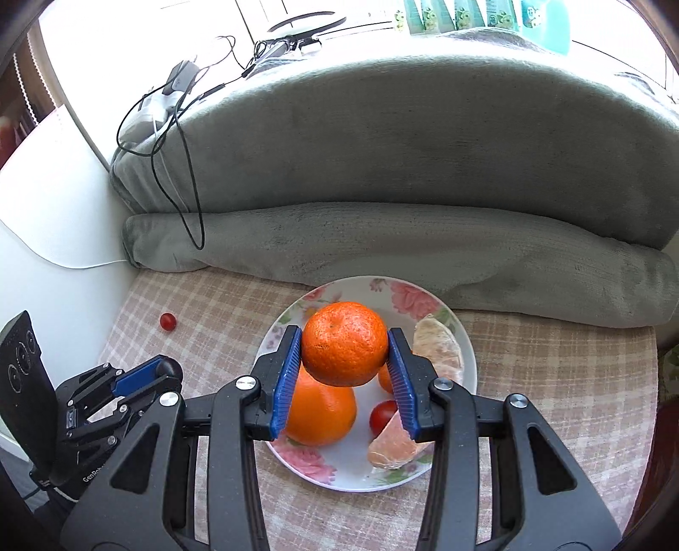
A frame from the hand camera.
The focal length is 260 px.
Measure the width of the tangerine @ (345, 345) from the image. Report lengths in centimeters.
Maybe 3.7 cm.

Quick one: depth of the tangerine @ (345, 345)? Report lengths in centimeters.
Depth: 10.1 cm.

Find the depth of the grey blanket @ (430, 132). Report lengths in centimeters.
Somewhere near 15.9 cm.

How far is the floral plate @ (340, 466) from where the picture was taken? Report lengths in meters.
About 0.152 m from the camera.

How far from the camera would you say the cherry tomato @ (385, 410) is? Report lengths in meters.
Estimated at 0.164 m.

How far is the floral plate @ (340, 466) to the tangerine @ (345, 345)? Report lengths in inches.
approx 4.9 in

